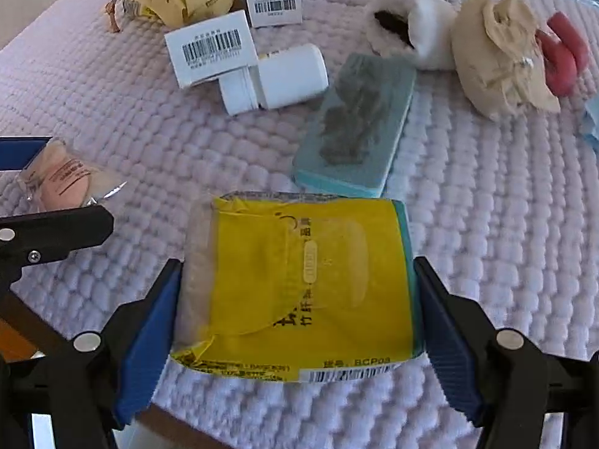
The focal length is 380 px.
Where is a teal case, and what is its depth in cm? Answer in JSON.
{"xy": [349, 144], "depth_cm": 16.6}
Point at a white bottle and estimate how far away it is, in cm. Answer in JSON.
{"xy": [292, 75], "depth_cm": 18.6}
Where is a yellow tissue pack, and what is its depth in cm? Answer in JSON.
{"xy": [295, 288], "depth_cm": 9.8}
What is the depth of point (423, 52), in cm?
19.4
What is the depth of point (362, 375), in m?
0.090
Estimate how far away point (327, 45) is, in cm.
23.6
